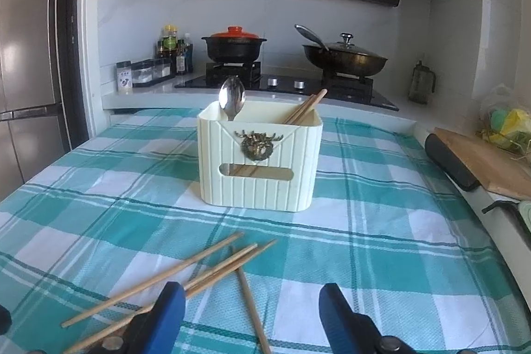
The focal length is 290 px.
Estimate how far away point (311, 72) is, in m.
1.197
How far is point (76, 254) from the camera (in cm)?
30.4
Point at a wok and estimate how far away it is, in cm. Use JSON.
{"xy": [343, 60], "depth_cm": 81.3}
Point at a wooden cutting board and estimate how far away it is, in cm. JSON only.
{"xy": [492, 164], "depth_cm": 42.1}
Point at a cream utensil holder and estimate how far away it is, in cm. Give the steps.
Location: (260, 173)
Endpoints: (198, 150), (317, 159)
Apparent size = √((317 − 198)² + (159 − 150)²) = 119 px
Actual size ≈ 15.5 cm
Depth = focal length × actual size / apparent size = 290 × 15.5 / 119 = 37.8 cm
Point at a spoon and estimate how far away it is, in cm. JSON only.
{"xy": [232, 94], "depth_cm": 41.8}
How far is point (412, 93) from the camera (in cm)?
105.7
